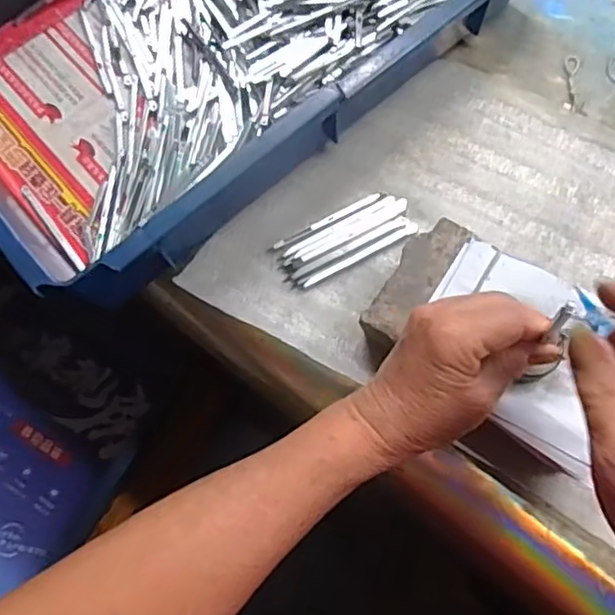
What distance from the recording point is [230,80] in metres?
0.475

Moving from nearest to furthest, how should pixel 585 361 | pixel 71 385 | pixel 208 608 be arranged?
pixel 585 361, pixel 208 608, pixel 71 385

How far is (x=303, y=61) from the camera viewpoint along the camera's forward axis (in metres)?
0.468

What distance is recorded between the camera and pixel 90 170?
0.482 m

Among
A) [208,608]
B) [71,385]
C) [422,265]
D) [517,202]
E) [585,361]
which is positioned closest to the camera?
[585,361]

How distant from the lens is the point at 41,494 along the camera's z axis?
0.690 meters

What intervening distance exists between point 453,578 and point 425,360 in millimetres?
277

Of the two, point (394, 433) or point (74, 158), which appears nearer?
point (394, 433)

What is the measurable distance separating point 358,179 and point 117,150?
179mm

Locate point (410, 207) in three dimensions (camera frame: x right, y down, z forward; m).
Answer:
(0.076, -0.073, 0.458)

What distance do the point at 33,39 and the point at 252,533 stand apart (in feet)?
1.385

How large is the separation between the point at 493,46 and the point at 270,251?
0.801ft

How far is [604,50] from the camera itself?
0.481 meters

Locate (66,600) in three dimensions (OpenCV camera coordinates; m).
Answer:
(-0.102, 0.125, 0.295)

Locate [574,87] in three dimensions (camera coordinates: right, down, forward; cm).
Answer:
(20.6, -16.9, 47.4)

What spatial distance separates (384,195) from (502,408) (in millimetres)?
174

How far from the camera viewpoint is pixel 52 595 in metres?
0.297

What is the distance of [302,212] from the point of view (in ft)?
1.512

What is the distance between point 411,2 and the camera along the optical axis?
1.522ft

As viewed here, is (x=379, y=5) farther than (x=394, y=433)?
Yes

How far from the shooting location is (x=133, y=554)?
30.7 centimetres

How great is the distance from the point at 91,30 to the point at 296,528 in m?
0.410
